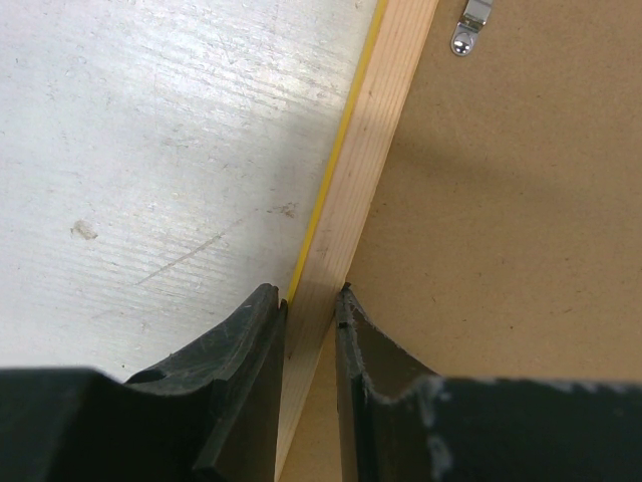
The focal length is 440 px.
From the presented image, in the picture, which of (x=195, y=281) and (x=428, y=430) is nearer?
(x=428, y=430)

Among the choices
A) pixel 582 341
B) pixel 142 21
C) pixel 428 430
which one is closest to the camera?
pixel 428 430

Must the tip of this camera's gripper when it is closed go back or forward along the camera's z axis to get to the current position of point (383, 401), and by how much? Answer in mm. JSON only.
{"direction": "back", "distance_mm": 117}

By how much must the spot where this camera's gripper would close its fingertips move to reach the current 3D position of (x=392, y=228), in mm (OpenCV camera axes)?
(31, -23, 10)

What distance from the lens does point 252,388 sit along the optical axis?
0.214ft

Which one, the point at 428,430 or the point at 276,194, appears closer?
the point at 428,430

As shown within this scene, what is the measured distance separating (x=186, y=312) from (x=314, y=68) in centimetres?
9.8

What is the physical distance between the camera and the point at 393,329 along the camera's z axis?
166 millimetres

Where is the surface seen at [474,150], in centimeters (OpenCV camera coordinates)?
(5.6, -3.3, 15.7)

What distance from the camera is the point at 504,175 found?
16.0cm

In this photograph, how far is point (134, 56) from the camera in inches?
5.53

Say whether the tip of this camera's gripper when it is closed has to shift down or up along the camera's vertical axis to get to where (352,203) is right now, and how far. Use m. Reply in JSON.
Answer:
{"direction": "up", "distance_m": 0.031}

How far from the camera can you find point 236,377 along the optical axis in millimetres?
73

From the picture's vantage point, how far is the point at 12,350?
158 millimetres

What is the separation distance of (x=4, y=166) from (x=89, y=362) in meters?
0.075

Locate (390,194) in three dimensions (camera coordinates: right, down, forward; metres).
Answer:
(0.025, -0.017, 0.157)

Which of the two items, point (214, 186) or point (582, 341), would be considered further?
point (582, 341)

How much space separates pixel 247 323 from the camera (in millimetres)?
104

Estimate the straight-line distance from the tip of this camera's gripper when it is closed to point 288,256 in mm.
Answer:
18

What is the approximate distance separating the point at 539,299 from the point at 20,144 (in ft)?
0.647

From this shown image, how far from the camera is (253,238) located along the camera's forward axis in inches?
6.16

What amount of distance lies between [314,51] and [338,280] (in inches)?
3.02

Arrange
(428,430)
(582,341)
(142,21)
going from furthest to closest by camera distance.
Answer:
(582,341) > (142,21) > (428,430)

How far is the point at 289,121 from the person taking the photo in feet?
0.488

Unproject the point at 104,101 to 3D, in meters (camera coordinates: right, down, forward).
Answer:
(-0.071, -0.046, 0.143)

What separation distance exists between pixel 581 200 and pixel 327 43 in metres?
0.112

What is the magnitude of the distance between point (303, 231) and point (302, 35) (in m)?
0.066
